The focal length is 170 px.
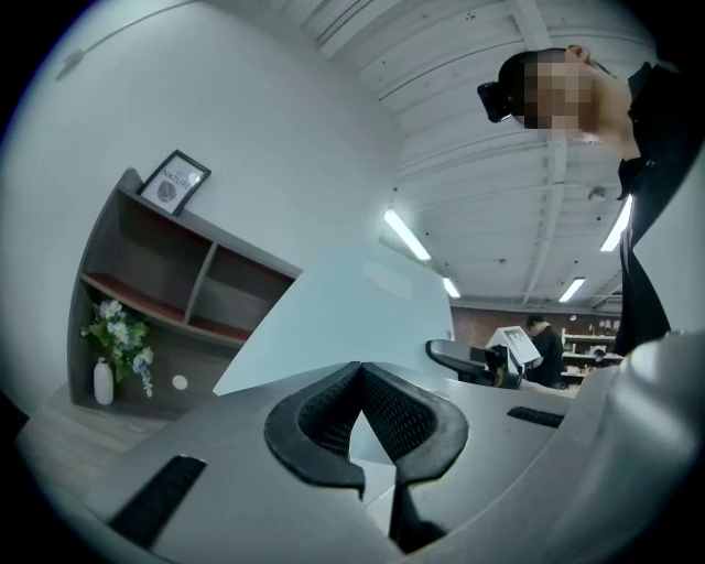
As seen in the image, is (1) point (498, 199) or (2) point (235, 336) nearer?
(2) point (235, 336)

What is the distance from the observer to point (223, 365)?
428mm

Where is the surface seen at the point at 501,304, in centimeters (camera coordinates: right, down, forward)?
(392.4, 61.4, 358.3)

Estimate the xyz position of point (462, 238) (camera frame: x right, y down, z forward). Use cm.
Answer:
(171.4, -69.2, 235.3)

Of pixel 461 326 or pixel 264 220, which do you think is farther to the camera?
pixel 461 326

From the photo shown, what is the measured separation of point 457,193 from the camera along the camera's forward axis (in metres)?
1.651

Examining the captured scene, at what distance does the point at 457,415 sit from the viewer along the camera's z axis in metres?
0.048

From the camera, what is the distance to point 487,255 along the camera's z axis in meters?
2.471

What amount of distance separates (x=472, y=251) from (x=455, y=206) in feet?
3.756

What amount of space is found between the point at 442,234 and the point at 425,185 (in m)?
0.995

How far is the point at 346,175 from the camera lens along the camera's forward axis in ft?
2.528

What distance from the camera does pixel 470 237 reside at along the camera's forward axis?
7.388 ft

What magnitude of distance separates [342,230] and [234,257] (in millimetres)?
472

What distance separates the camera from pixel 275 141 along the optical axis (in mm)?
514

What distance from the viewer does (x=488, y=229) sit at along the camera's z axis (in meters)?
1.959

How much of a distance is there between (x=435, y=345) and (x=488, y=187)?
7.012ft

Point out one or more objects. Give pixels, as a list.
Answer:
- panel (343,314)

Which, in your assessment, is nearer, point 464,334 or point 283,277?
point 283,277
